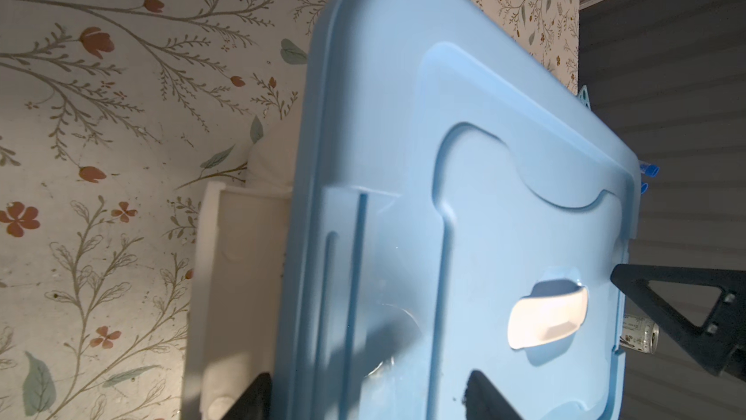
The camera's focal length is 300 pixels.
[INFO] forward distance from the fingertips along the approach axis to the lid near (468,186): 4.5cm.
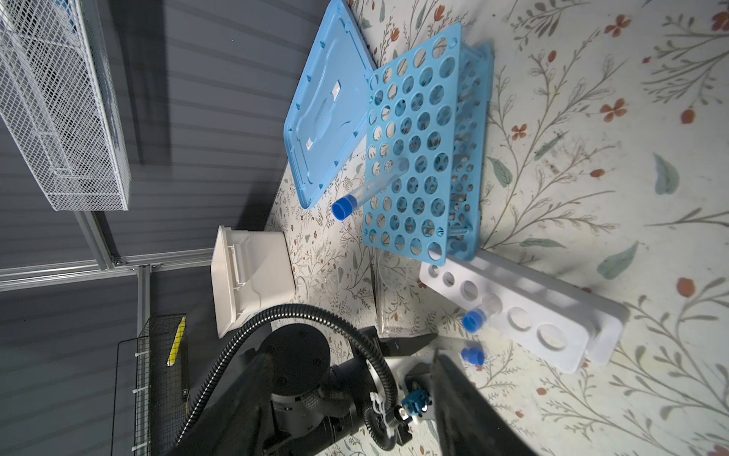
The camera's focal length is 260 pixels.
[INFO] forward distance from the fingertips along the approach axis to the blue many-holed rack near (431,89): 21.1cm.
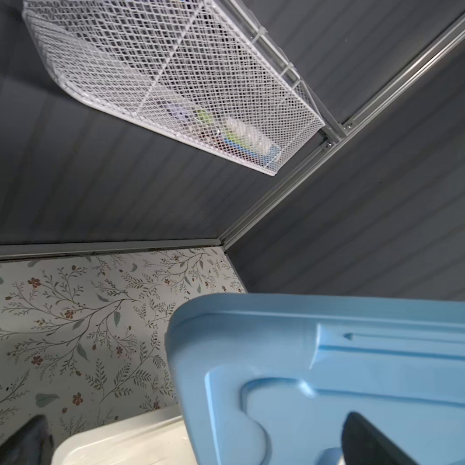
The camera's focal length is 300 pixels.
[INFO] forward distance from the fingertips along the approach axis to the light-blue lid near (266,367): 4.0cm.
